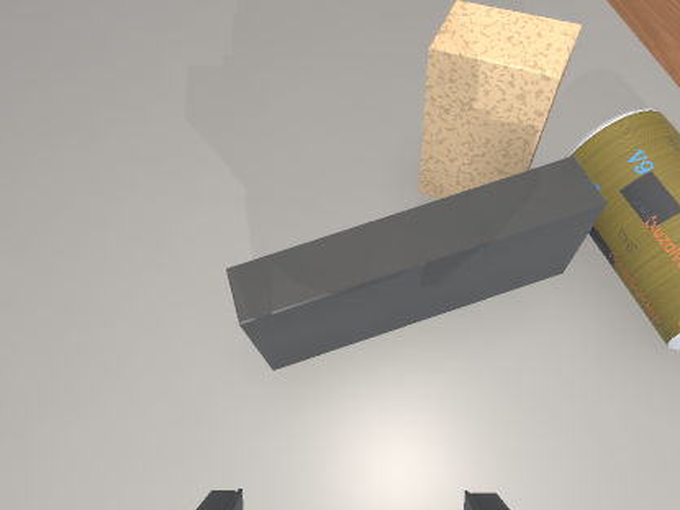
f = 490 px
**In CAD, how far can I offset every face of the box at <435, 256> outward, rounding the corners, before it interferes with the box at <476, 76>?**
1.4 centimetres

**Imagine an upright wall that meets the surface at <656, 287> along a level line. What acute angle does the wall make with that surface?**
14°

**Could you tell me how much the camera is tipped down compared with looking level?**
59°

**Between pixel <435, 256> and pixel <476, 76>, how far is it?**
9.1 centimetres

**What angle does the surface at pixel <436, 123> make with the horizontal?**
90°

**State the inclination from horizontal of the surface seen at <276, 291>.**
0°

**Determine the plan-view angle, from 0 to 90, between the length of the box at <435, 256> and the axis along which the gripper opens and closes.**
18°

